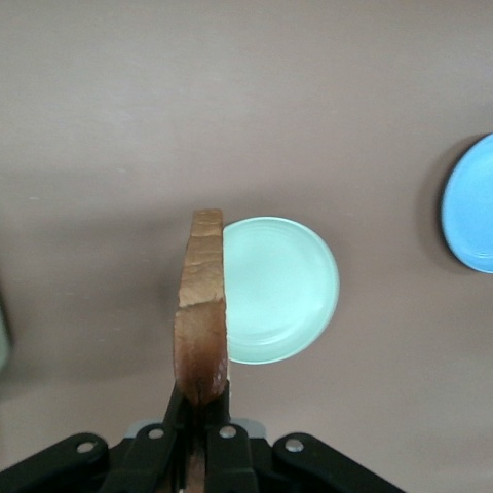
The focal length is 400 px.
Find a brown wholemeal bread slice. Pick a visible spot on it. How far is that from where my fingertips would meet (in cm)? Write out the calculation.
Where the fingertips would meet: pixel (201, 401), depth ≈ 16.4 cm
Brown wholemeal bread slice: pixel (200, 334), depth ≈ 12.8 cm
Forward = object depth − fingertip depth = 12.8 − 16.4 = -3.6 cm
Right of the fingertips ≈ 0.2 cm
Down from the fingertips ≈ -3.5 cm
Distance = √(forward² + right² + down²) = √((-3.6)² + 0.2² + (-3.5)²) = 5.0 cm
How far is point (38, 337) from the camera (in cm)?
50.3
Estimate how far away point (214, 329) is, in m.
0.129
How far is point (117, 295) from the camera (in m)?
0.505
